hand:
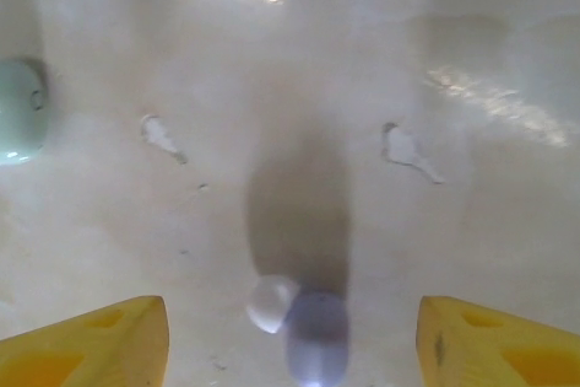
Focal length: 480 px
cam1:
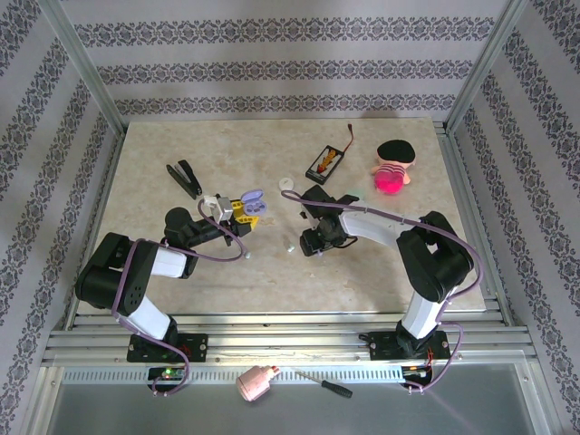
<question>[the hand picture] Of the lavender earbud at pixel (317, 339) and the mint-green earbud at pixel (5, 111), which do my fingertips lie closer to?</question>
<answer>the lavender earbud</answer>
